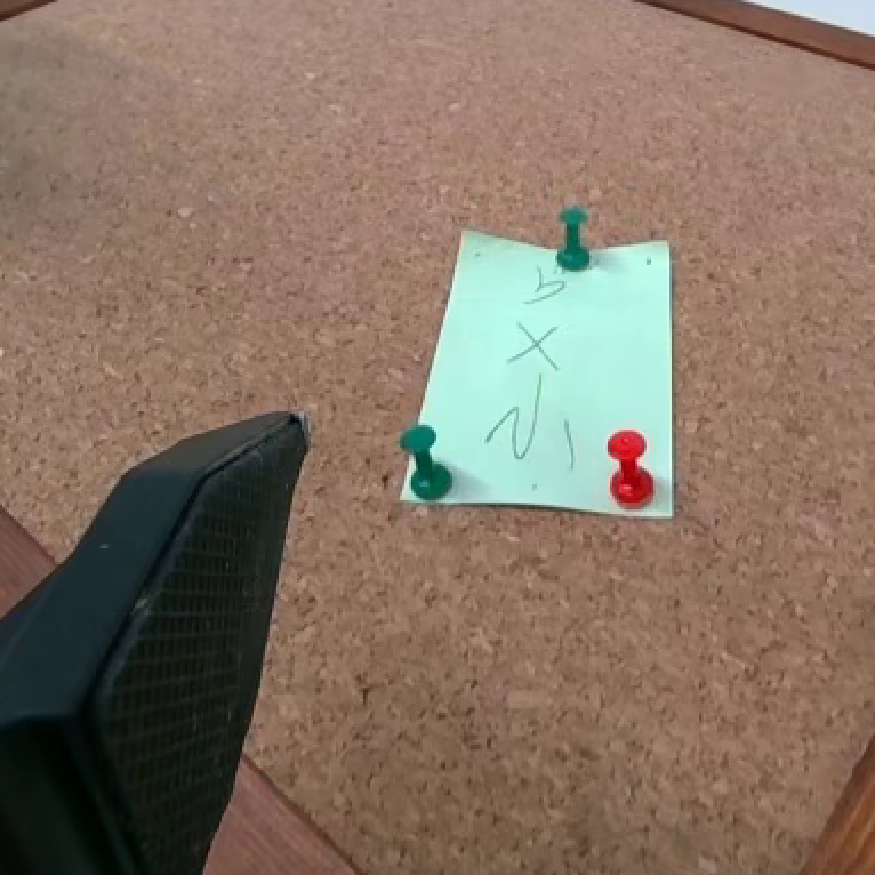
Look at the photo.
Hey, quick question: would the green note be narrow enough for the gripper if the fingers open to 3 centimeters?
No.

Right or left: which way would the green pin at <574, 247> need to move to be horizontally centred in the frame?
Left.

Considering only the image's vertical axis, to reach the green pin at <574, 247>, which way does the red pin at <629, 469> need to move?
Up.

